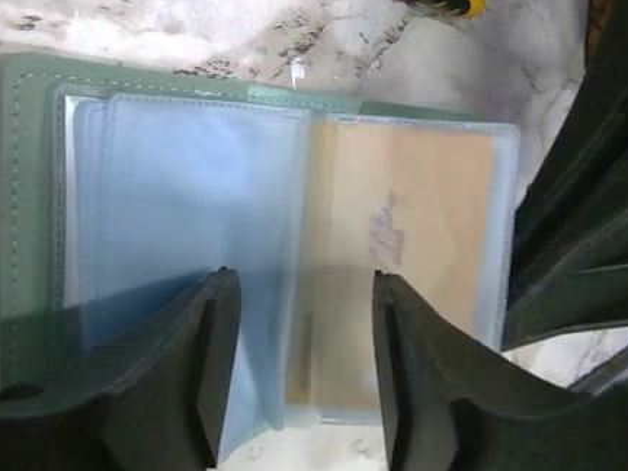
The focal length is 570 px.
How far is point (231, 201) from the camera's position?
0.147m

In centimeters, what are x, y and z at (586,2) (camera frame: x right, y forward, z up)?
(14.4, 29.0, 12.3)

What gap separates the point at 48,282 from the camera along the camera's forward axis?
122 millimetres

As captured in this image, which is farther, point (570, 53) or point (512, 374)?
point (570, 53)

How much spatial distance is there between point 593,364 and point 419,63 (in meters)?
0.333

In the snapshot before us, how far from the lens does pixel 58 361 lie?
0.417 ft

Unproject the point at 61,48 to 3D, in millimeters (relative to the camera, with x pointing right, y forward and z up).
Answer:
(-51, 115, 38)

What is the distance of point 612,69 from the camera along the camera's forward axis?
16.3 centimetres

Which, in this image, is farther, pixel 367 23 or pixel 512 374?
pixel 367 23

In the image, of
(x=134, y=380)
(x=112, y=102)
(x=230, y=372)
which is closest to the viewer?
(x=134, y=380)

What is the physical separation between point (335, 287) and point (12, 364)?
8.2cm

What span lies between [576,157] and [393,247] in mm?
62

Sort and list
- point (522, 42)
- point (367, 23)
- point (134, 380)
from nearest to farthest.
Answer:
point (134, 380), point (367, 23), point (522, 42)

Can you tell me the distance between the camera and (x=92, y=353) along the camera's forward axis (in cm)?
9.2

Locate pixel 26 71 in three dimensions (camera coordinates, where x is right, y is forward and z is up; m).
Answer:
(-0.056, 0.111, 0.032)

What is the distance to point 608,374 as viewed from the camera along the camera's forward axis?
18.49 inches

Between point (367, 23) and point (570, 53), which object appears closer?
point (367, 23)

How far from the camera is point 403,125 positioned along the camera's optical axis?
16.1 cm

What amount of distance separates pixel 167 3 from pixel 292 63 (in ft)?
0.134

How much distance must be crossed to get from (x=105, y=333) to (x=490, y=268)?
10.5 cm

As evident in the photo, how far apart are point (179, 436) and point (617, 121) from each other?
14.6cm

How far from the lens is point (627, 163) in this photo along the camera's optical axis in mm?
155

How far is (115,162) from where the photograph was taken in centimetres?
12.6
